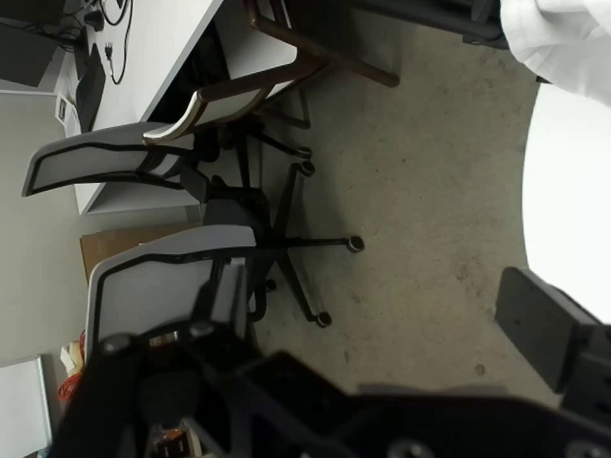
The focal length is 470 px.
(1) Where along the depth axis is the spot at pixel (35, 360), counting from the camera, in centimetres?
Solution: 187.1 centimetres
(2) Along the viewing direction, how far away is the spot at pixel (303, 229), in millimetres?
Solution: 1971 millimetres
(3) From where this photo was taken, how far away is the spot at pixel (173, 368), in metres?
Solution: 0.110 metres
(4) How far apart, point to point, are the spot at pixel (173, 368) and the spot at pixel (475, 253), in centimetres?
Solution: 136.5 centimetres
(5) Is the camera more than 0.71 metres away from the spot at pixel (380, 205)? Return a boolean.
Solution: true
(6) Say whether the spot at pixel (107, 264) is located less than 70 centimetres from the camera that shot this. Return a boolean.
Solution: false
